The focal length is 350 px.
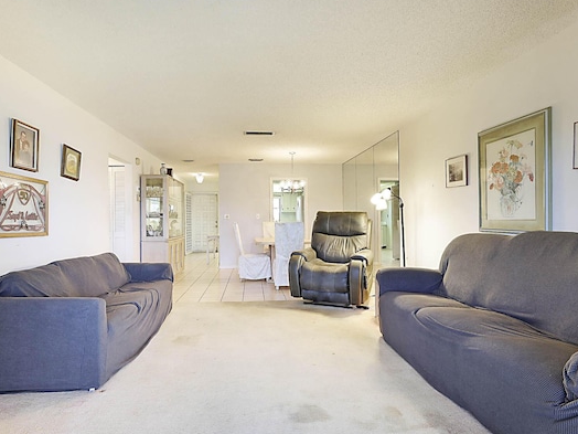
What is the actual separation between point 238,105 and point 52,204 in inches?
80.7

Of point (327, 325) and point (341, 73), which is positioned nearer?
point (341, 73)

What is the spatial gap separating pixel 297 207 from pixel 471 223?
16.8 feet

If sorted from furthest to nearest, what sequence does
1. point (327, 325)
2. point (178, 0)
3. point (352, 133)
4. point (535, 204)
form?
point (352, 133) > point (327, 325) > point (535, 204) > point (178, 0)

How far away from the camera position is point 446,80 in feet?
10.5

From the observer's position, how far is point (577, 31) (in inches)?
89.7

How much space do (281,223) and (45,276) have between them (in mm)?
3031

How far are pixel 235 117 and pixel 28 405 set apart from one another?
10.8 feet

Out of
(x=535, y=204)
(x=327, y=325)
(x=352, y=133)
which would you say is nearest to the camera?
(x=535, y=204)

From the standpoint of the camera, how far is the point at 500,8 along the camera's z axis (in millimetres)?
2088

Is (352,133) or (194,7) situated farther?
(352,133)

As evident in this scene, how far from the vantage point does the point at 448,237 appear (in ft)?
12.5

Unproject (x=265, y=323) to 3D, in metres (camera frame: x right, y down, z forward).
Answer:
(-0.25, 1.10, 3.67)

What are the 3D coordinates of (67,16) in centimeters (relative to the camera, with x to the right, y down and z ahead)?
(-132, -120, 213)

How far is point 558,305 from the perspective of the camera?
190cm

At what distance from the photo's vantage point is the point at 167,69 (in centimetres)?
289

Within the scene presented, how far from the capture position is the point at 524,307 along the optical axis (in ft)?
6.95

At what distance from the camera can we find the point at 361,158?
6819 mm

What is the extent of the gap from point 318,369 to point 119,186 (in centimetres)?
466

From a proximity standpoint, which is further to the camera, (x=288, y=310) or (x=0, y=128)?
(x=288, y=310)

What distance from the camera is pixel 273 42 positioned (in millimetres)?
2478

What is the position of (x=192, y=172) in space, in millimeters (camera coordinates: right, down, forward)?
(-2549, -1165, 9399)

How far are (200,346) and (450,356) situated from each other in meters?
1.99
